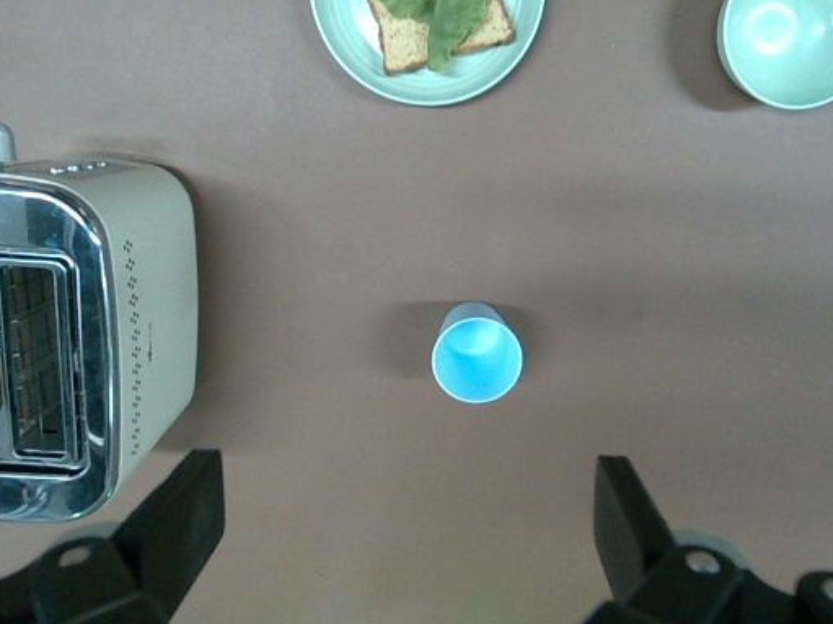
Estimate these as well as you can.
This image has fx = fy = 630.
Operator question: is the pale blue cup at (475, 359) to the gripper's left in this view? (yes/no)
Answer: no
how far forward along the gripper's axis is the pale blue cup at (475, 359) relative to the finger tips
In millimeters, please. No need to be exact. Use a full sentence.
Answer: The gripper's remaining advance to be level with the pale blue cup at (475, 359) is 425 millimetres.
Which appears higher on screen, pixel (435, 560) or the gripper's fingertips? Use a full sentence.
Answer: The gripper's fingertips are higher in the image.
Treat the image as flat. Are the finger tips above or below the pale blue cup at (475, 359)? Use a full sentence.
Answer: The finger tips appear below the pale blue cup at (475, 359) in the image.
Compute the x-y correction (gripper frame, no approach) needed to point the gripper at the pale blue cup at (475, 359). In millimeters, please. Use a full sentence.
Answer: The in-plane displacement from the gripper axis to the pale blue cup at (475, 359) amounts to 33 millimetres right and 77 millimetres down.
